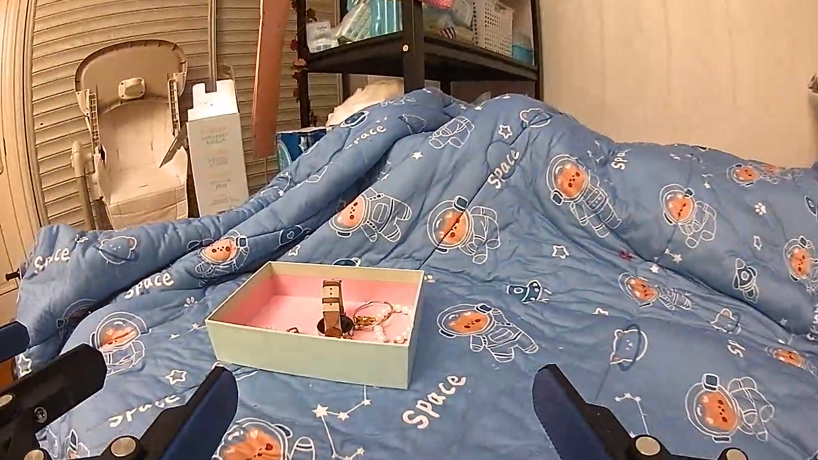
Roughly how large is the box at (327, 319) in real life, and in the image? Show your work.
Actual size ≈ 21.3 cm
Edge pixels: (218, 307), (414, 330)
Size in the image = sqrt((414 - 218)^2 + (330 - 307)^2) = 197 px
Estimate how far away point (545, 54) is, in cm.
122.3
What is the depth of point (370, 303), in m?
0.45
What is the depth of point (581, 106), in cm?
119.6
